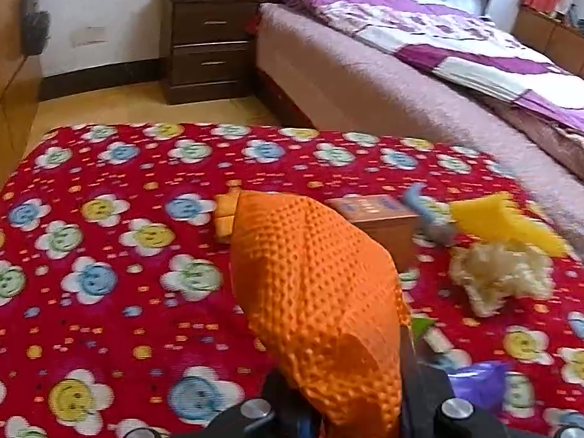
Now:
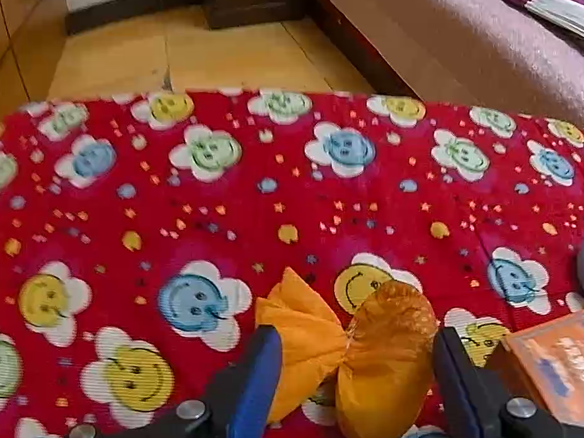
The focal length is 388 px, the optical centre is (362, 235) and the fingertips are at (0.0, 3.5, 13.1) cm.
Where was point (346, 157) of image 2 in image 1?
[267, 154]
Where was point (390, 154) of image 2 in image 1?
[291, 153]
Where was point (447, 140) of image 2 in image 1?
[327, 148]
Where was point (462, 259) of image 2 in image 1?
[326, 196]
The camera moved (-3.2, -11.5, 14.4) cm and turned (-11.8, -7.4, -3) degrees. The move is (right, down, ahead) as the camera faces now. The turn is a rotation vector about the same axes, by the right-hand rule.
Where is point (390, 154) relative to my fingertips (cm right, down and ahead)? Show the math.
Same point in image 1: (291, 153)
Lens distortion: small
Corrected for the turn = (291, 153) rotated by (11.8, 7.4, 3) degrees = (346, 64)
Disparity in y = 64 - 154 = -90 px
Pixels from centre = 64 - 235 = -171 px
Depth = (focal length * move down - pixels from centre * move ahead) / disparity = (388 * (-11.5) - (-171) * 14.4) / (-90) = (-4462 - (-2462.4)) / (-90) = -1999.6 / (-90) = 22.2 cm
Right of the camera ≈ 1.7 cm
Down from the camera ≈ -4.8 cm
From the fingertips = (right, down, depth) - fingertips = (1.7, -4.8, 22.2) - (0.0, 3.5, 13.1) = (1.7, -8.3, 9.1) cm
Would the fingertips close on that exact spot? no
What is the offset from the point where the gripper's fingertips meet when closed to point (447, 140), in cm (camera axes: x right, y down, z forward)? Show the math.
Same point in image 1: (327, 148)
Lens distortion: small
Corrected for the turn = (327, 148) rotated by (11.8, 7.4, 3) degrees = (384, 58)
Disparity in y = 58 - 140 = -82 px
Pixels from centre = 58 - 235 = -177 px
Depth = (focal length * move down - pixels from centre * move ahead) / disparity = (388 * (-11.5) - (-177) * 14.4) / (-82) = (-4462 - (-2548.8)) / (-82) = -1913.2 / (-82) = 23.3 cm
Right of the camera ≈ 5.3 cm
Down from the camera ≈ -5.9 cm
From the fingertips = (right, down, depth) - fingertips = (5.3, -5.9, 23.3) - (0.0, 3.5, 13.1) = (5.3, -9.4, 10.2) cm
Would the fingertips close on that exact spot? no
